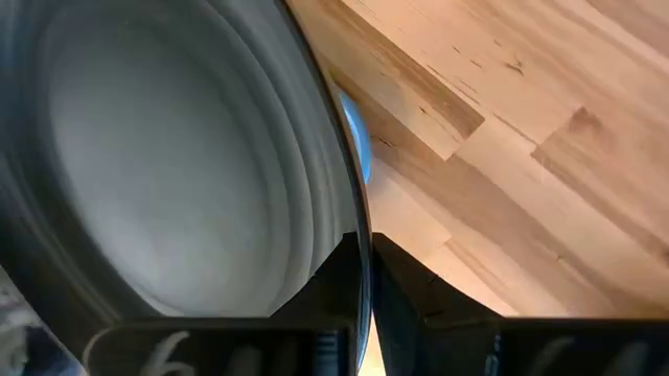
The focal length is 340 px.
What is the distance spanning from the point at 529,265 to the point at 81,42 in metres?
0.32

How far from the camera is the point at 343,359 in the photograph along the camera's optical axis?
0.126 ft

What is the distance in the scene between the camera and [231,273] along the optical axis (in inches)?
6.34

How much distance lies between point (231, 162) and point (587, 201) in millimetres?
240

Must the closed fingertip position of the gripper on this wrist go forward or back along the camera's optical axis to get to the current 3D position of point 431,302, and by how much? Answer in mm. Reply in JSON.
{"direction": "back", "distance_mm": 46}

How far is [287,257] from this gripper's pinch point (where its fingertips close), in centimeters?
4.7

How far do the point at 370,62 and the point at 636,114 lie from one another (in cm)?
18.5

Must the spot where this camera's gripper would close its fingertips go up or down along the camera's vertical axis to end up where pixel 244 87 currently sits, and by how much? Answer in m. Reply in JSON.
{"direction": "up", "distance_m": 0.058}

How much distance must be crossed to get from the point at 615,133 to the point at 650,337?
240mm

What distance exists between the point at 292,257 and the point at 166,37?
0.333 feet

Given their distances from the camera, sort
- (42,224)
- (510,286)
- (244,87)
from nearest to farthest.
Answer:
(244,87), (42,224), (510,286)

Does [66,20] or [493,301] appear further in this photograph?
[493,301]

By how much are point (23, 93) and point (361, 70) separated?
0.22m

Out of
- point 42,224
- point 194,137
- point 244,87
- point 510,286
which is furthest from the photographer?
point 510,286

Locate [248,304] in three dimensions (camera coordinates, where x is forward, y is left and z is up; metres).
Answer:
(0.160, 0.042, -0.054)

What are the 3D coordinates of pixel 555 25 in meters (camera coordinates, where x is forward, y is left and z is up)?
(0.217, -0.142, 0.107)

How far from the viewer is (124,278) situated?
0.19 m

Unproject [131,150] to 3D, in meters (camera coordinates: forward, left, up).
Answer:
(0.163, 0.100, 0.019)

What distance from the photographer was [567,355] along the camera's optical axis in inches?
1.46

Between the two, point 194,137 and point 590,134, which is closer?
point 194,137

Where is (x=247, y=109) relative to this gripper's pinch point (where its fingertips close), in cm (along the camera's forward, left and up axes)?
(2.0, 4.4, 5.0)

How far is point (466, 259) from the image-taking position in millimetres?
288

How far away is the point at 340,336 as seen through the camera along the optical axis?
0.04 meters

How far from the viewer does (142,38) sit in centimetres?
13.7

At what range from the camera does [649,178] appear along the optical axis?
216mm

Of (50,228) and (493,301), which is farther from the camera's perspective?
(493,301)

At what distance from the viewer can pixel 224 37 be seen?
118mm
